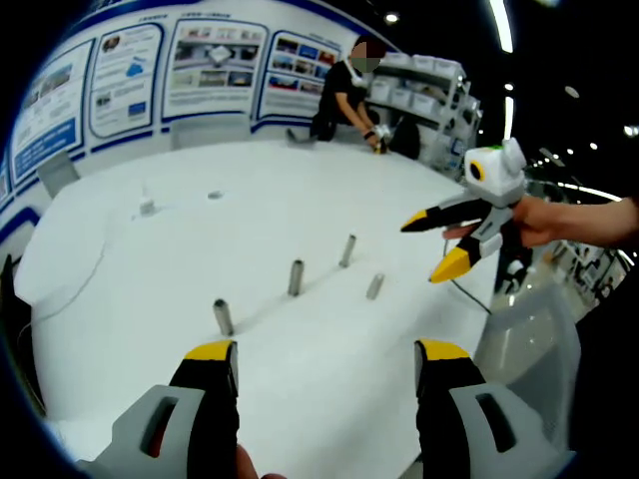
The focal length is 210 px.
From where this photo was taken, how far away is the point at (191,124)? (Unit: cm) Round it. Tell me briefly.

Maybe 73cm.

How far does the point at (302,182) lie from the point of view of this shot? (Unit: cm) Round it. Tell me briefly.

I'd say 61cm.

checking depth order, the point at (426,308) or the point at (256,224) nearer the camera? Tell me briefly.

Closer: the point at (426,308)

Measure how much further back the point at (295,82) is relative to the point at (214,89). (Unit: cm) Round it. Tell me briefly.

That's about 48cm.

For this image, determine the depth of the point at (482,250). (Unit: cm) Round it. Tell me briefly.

Looks like 18cm.

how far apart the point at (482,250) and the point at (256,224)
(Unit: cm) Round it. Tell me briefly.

The distance is about 37cm.

